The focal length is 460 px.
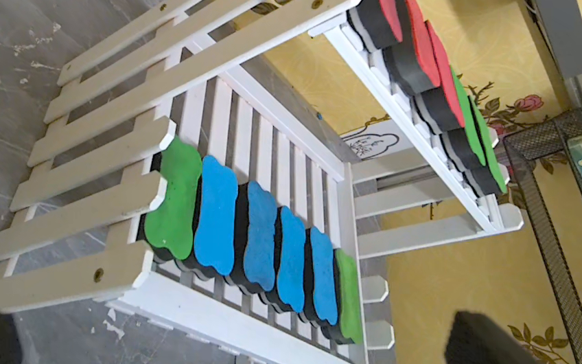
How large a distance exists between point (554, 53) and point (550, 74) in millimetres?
284

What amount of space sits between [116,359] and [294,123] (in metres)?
0.251

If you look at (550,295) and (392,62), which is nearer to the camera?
(392,62)

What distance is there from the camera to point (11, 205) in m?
0.337

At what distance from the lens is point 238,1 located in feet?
0.892

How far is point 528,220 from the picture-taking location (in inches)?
37.16

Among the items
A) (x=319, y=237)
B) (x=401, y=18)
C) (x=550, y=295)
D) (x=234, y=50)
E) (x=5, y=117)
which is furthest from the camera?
(x=550, y=295)

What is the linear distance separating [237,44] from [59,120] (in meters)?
0.201

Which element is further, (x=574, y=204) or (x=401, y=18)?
(x=574, y=204)

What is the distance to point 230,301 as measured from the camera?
1.107ft

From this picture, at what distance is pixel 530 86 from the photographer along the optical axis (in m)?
0.865

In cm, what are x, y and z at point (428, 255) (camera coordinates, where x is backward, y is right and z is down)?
(-101.5, 26.6, 12.3)

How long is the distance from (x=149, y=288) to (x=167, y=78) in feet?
0.384

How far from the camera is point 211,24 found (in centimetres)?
28.0

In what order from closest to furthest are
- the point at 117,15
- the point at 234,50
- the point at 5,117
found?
the point at 234,50 → the point at 5,117 → the point at 117,15

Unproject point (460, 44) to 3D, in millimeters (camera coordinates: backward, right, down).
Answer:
(-779, 277, -218)

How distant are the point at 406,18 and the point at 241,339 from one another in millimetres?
217

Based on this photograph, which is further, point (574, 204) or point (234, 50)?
point (574, 204)

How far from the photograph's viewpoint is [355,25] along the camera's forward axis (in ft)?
0.772

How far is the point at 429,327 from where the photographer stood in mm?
962

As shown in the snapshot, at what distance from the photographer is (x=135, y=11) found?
50.3 centimetres

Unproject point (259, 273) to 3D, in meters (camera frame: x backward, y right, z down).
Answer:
(-0.340, -0.024, 0.056)

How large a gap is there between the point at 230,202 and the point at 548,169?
804 millimetres
